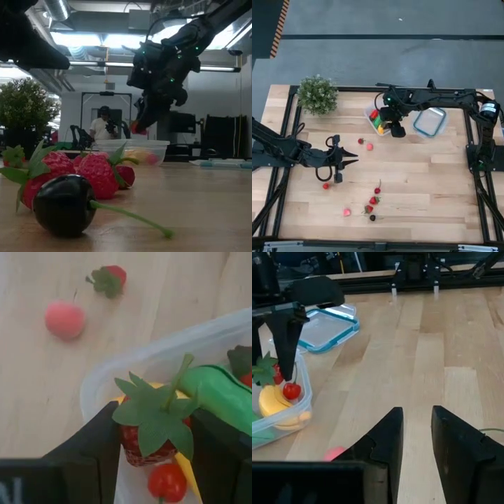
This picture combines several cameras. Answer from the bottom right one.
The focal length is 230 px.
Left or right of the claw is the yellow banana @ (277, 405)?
left

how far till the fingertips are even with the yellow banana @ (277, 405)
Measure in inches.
6.6

